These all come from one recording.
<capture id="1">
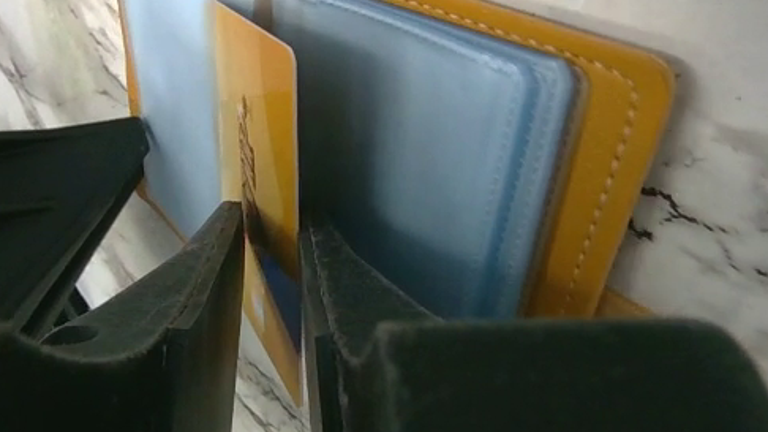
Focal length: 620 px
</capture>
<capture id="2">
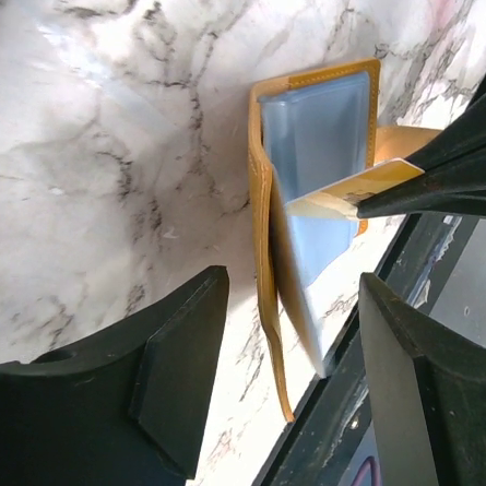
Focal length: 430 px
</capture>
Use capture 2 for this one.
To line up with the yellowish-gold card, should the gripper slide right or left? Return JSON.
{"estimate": "right"}
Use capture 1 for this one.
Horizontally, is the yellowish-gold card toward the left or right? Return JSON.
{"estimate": "left"}
